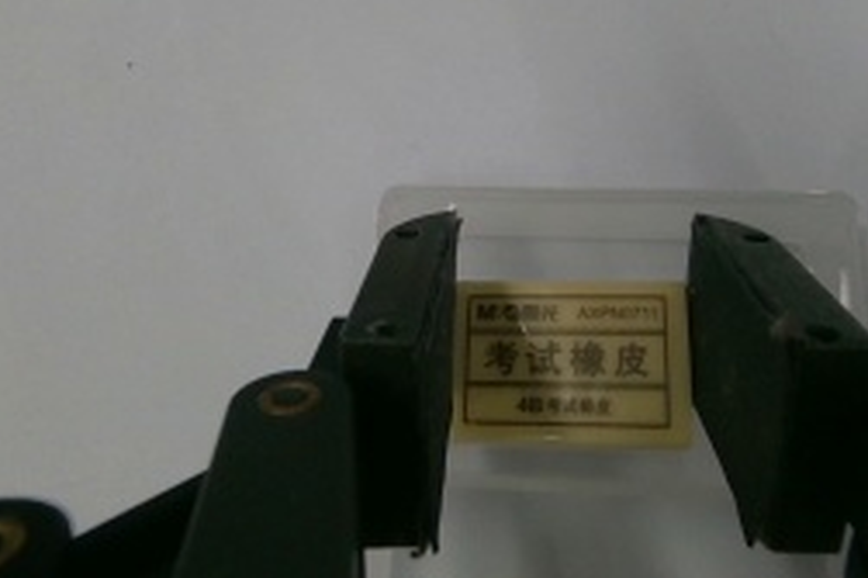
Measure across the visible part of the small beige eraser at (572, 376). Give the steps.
Physical size ~ 1.8 cm
Edges: (572, 285), (572, 444)
Size in the image = 444 - 285 = 159 px
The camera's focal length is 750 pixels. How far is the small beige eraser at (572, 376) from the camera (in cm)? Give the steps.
Distance = focal length * physical size / size in the image = 750 * 1.8 / 159 = 8.5 cm
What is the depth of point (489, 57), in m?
0.14
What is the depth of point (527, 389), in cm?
8.7
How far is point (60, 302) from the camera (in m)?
0.14
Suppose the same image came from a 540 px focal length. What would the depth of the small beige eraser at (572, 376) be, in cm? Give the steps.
Distance = focal length * physical size / size in the image = 540 * 1.8 / 159 = 6.1 cm
